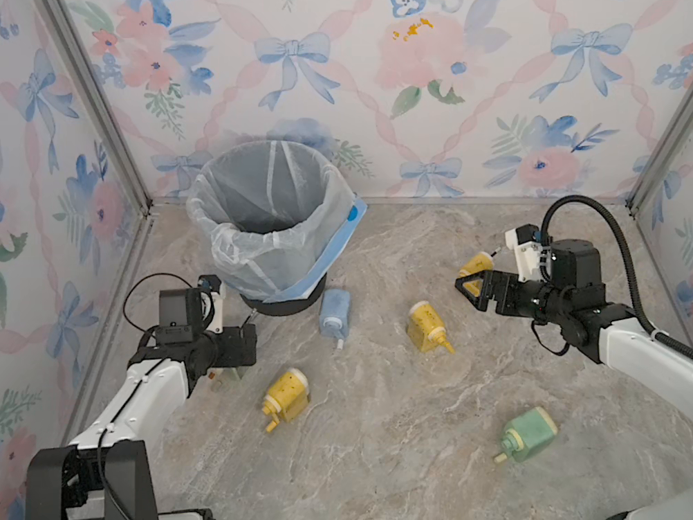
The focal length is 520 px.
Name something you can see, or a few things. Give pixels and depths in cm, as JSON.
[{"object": "yellow pencil sharpener", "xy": [287, 399], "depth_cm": 84.8}, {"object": "yellow pencil sharpener", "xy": [425, 327], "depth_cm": 93.2}, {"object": "blue pencil sharpener", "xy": [336, 305], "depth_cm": 95.9}, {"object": "clear trash bag blue band", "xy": [281, 213], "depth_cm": 103.1}, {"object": "black trash bin", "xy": [273, 309], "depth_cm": 103.4}]
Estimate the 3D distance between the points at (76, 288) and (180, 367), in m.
0.496
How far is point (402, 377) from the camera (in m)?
0.954
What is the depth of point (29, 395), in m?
0.846
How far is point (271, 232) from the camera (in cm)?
80.4
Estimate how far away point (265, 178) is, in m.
0.996
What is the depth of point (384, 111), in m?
1.083
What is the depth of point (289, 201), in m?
1.007
